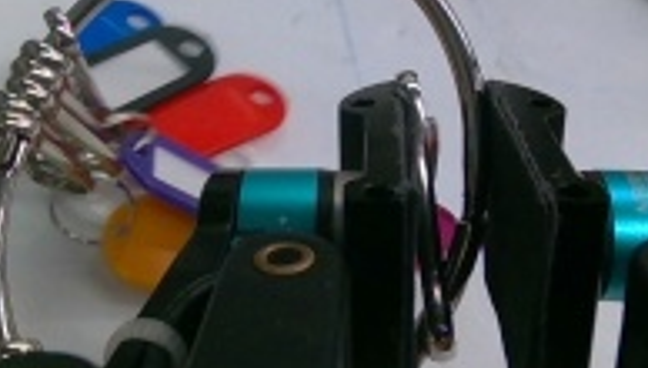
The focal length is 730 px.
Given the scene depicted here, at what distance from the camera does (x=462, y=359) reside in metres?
0.185

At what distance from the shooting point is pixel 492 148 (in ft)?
0.334

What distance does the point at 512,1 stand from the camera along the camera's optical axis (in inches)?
10.38

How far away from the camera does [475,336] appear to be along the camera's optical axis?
0.622ft

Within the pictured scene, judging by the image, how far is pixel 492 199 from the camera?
0.100 meters

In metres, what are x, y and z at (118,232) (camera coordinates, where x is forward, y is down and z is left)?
(0.160, 0.010, 0.043)

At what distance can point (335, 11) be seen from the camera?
0.234m

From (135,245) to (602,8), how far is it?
21.1cm

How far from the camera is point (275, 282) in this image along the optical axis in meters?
0.068

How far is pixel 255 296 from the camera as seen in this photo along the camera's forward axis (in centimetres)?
6.6

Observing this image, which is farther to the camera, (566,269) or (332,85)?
(332,85)

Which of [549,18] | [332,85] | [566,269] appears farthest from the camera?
[549,18]

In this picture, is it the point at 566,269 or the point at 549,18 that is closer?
the point at 566,269

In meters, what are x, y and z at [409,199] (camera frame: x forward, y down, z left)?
(0.081, 0.002, -0.010)

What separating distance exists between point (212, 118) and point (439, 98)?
0.078 m

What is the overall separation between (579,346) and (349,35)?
6.43 inches

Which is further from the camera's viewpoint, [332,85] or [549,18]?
[549,18]

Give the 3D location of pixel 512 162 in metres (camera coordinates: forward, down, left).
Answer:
(0.090, -0.003, -0.024)

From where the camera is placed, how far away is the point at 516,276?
8.9 centimetres

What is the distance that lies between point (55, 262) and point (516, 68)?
0.522 ft

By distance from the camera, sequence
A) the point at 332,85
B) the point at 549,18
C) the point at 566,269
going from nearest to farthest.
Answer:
the point at 566,269
the point at 332,85
the point at 549,18

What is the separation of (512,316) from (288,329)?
0.039 m
